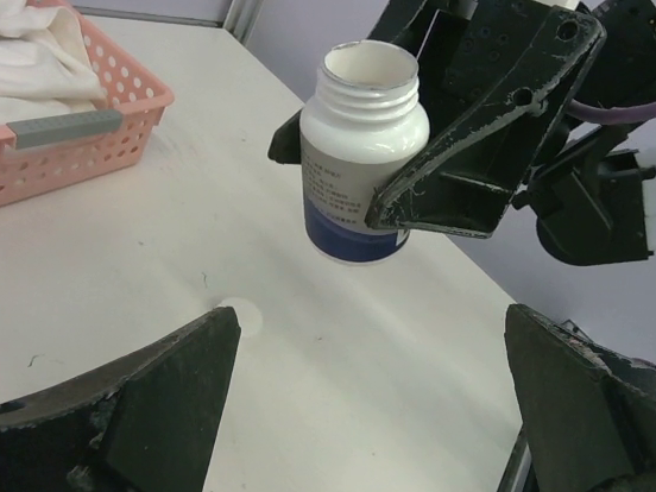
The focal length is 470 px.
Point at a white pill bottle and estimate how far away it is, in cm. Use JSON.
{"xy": [365, 125], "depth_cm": 15.7}
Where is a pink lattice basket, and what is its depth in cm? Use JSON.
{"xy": [35, 156], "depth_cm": 32.1}
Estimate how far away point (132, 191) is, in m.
0.41
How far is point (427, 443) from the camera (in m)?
0.40
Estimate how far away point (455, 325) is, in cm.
53.9
